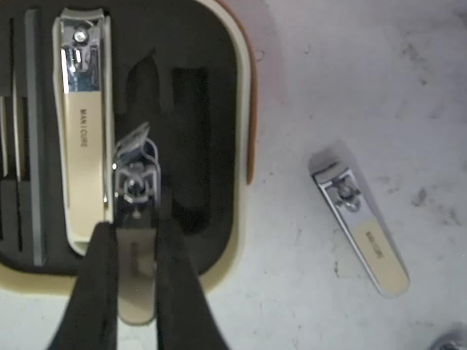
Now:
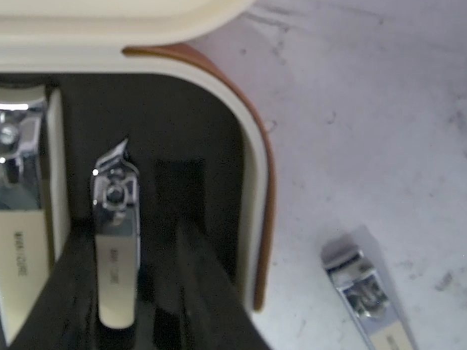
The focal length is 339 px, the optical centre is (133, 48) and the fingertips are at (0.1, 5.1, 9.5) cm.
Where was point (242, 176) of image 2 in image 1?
[236, 81]
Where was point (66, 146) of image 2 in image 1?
[114, 52]
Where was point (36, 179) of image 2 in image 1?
[97, 68]
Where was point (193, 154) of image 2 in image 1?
[199, 63]
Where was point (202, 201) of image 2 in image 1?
[207, 102]
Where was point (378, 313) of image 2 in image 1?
[353, 204]
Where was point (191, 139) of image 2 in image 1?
[197, 50]
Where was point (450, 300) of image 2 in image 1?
[427, 215]
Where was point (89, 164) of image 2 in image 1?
[126, 71]
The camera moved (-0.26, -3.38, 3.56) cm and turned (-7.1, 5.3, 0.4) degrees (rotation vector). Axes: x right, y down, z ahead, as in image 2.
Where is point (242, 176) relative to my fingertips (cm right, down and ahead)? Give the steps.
In image 1: (236, 81)
Lens distortion: small
Corrected for the turn = (236, 81) rotated by (7.1, -5.3, -0.4) degrees = (202, 38)
Parallax in y = 38 - 176 = -138 px
Pixels from centre = 38 - 48 = -10 px
Depth = (focal length * move down - pixels from centre * move ahead) / parallax = (339 * (-3.38) - (-10) * 3.56) / (-138) = (-1145.82 - (-35.6)) / (-138) = -1110.22 / (-138) = 8.0 cm
Right of the camera: about 2.6 cm
Down from the camera: about 2.8 cm
Offset = (right, down, depth) - fingertips = (2.6, 2.8, 8.0) - (0.1, 5.1, 9.5) = (2.5, -2.3, -1.5) cm
Between the fingers? no
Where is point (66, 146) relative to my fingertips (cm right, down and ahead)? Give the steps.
In image 1: (114, 52)
Lens distortion: small
Corrected for the turn = (114, 52) rotated by (7.1, -5.3, -0.4) degrees = (82, 10)
Parallax in y = 10 - 146 = -136 px
Pixels from centre = 10 - 48 = -38 px
Depth = (focal length * move down - pixels from centre * move ahead) / parallax = (339 * (-3.38) - (-38) * 3.56) / (-136) = (-1145.82 - (-135.28)) / (-136) = -1010.54 / (-136) = 7.4 cm
Right of the camera: about -1.5 cm
Down from the camera: about 2.0 cm
Offset = (right, down, depth) - fingertips = (-1.5, 2.0, 7.4) - (0.1, 5.1, 9.5) = (-1.6, -3.1, -2.1) cm
Between the fingers? no
